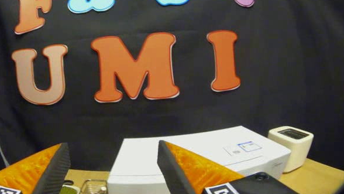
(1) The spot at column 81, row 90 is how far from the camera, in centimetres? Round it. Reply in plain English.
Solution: From the lens, the spot at column 81, row 90 is about 74 centimetres away.
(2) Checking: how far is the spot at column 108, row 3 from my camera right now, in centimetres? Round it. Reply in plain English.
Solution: The z-distance from the camera to the spot at column 108, row 3 is 70 centimetres.
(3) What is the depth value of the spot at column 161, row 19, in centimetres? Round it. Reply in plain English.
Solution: Along the camera's viewing axis, the spot at column 161, row 19 is 76 centimetres out.
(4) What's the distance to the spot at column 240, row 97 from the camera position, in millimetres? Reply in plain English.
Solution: From the lens, the spot at column 240, row 97 is about 850 millimetres away.
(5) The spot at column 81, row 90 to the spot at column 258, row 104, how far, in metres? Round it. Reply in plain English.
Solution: The spot at column 81, row 90 and the spot at column 258, row 104 sit about 0.83 metres from each other.
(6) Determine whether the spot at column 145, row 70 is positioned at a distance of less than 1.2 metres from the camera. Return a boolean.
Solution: true
